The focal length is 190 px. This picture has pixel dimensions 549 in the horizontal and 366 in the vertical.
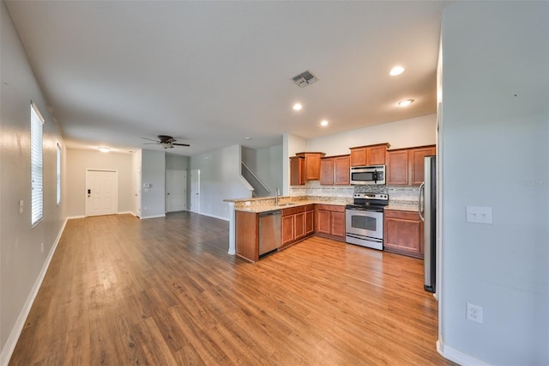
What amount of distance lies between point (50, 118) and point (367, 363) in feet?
19.6

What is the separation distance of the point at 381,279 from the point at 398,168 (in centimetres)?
236

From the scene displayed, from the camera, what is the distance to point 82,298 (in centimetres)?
232

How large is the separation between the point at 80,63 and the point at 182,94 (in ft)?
3.61

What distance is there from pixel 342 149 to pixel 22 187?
215 inches

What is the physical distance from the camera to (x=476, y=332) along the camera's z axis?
4.77 ft

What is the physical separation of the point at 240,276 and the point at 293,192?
2.87 meters

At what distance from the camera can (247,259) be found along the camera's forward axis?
3506mm

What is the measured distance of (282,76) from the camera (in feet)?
8.03

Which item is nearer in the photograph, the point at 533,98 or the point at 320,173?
the point at 533,98

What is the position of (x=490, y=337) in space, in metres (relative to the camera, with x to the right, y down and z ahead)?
(1.58, 1.13, 1.41)

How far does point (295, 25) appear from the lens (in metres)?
1.68

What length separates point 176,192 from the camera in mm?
9125

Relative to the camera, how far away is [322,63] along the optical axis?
7.21 feet

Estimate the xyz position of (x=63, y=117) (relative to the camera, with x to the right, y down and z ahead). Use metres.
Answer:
(-4.39, -1.36, 3.98)

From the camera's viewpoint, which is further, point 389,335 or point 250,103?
point 250,103

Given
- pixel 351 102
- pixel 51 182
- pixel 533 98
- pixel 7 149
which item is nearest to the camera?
pixel 533 98

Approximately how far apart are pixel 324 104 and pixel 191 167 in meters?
7.84

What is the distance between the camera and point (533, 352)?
1.29 meters

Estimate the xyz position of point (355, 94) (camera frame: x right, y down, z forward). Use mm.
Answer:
(1253, -1359, 2965)

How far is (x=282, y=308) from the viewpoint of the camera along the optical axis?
2135 millimetres

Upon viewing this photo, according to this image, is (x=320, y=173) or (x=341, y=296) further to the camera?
(x=320, y=173)

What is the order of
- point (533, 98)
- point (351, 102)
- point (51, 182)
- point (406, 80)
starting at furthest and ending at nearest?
point (51, 182) → point (351, 102) → point (406, 80) → point (533, 98)
